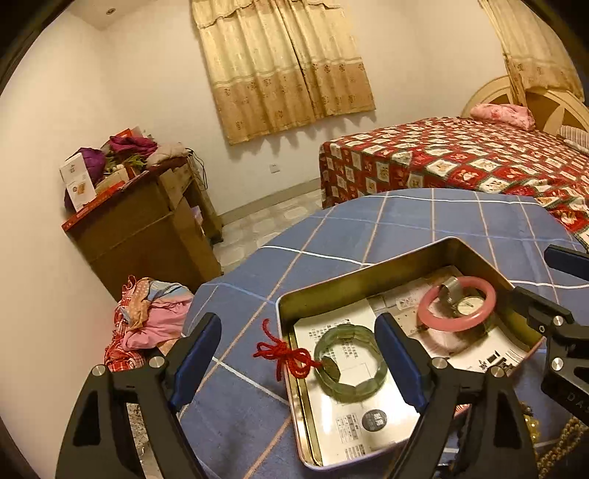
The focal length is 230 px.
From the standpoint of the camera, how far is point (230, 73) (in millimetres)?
1420

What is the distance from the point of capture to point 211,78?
1.404 m

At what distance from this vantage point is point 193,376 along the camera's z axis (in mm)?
73

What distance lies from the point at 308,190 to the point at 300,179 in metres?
0.137

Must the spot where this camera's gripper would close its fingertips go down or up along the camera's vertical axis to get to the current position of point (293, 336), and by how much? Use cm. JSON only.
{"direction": "down", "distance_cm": 4.5}

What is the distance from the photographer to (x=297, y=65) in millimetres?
1504

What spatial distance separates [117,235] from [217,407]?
1.019 meters

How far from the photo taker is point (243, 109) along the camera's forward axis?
1.627 m

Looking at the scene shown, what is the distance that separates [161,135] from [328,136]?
159.5 centimetres

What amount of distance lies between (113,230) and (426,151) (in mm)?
1299

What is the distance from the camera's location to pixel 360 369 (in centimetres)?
16.8

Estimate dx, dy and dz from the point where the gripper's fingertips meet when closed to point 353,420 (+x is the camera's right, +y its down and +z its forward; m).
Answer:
(0.043, 0.089, 0.002)

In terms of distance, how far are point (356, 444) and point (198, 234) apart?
1247 mm

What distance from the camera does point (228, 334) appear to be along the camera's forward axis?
228 mm

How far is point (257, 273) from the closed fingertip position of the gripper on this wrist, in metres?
0.182

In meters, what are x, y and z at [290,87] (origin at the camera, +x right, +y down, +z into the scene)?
(-0.056, -1.470, 1.610)

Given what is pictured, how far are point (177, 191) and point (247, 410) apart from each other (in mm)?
1122

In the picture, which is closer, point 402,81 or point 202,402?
point 202,402

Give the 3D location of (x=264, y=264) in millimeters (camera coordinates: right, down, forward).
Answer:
(-45, 15, 316)

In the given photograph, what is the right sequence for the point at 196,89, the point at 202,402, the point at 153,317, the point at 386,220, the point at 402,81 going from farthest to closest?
the point at 402,81 → the point at 196,89 → the point at 153,317 → the point at 386,220 → the point at 202,402

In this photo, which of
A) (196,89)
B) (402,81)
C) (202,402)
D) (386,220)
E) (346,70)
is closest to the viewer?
(202,402)

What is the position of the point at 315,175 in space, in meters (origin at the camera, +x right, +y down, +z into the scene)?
(0.189, -0.794, 2.200)

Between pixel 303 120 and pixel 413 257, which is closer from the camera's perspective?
pixel 413 257

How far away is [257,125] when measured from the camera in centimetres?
173.6

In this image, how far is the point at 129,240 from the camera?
32.94 inches

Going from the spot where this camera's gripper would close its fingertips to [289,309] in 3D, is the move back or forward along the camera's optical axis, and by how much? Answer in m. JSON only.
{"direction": "forward", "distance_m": 0.080}

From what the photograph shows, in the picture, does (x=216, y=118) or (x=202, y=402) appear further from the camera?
(x=216, y=118)
